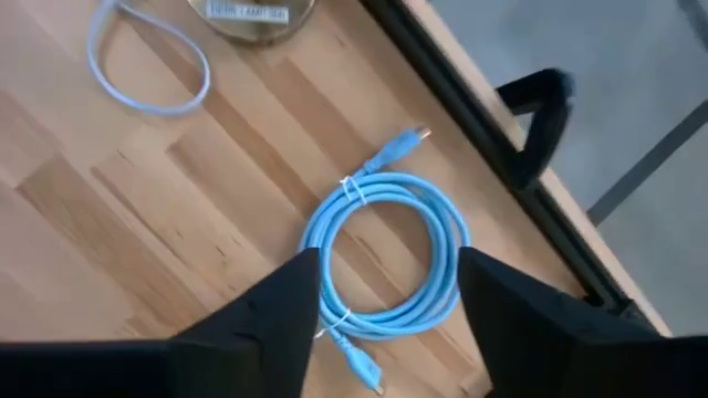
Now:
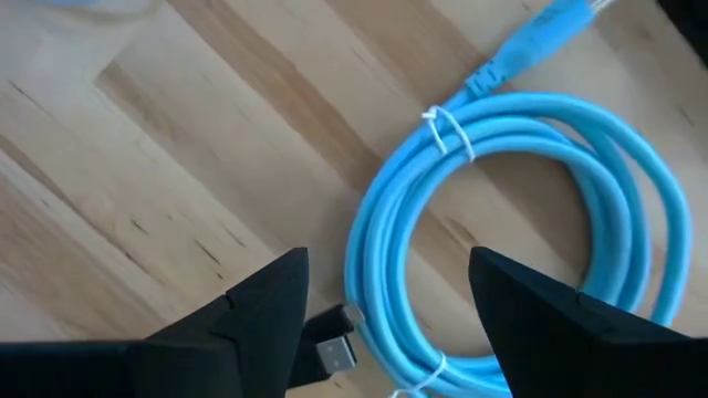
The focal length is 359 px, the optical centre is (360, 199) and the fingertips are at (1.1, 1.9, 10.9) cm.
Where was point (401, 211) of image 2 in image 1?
[328, 229]
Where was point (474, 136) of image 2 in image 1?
[366, 192]
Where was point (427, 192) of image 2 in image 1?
[341, 220]
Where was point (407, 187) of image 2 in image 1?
[332, 217]
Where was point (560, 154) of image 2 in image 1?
[410, 204]
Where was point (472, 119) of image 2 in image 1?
[366, 184]
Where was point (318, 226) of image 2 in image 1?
[283, 236]
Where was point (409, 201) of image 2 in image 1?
[332, 224]
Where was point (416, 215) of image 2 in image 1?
[335, 232]
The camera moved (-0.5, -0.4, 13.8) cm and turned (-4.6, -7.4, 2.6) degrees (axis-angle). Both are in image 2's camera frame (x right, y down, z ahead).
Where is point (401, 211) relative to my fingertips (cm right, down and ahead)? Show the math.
Same point in image 1: (328, 229)
Lens distortion: small
Without the rotation = (328, 229) rotated by (4.6, 7.4, -2.6) degrees = (375, 200)
Shift in x = 375 - 401 = -26 px
Pixels from centre = 375 - 360 = 15 px
Depth = (focal length * move right - pixels from centre * move ahead) / shift = (359 * (-0.5) - 15 * 13.8) / (-26) = (-179.5 - 207) / (-26) = -386.5 / (-26) = 14.9 cm
Right of the camera = (x - centre x) * depth / focal length = (401 - 360) * 14.9 / 359 = 1.7 cm
Down from the camera = (y - centre y) * depth / focal length = (211 - 199) * 14.9 / 359 = 0.5 cm
From the fingertips = (right, down, depth) - fingertips = (1.7, 0.5, 14.9) - (1.1, 1.9, 10.9) = (0.6, -1.4, 4.0) cm
Is that point where the fingertips would close? no
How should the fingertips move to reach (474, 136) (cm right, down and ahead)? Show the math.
Same point in image 1: (366, 192)
Lens distortion: small
Without the rotation = (366, 192) rotated by (4.6, 7.4, -2.6) degrees = (412, 161)
Shift in x = 412 - 474 = -62 px
Pixels from centre = 412 - 360 = 52 px
Depth = (focal length * move right - pixels from centre * move ahead) / shift = (359 * (-0.5) - 52 * 13.8) / (-62) = (-179.5 - 717.6) / (-62) = -897.1 / (-62) = 14.5 cm
Right of the camera = (x - centre x) * depth / focal length = (474 - 360) * 14.5 / 359 = 4.6 cm
Down from the camera = (y - centre y) * depth / focal length = (136 - 199) * 14.5 / 359 = -2.5 cm
From the fingertips = (right, down, depth) - fingertips = (4.6, -2.5, 14.5) - (1.1, 1.9, 10.9) = (3.5, -4.4, 3.6) cm
Is that point where the fingertips would close? no
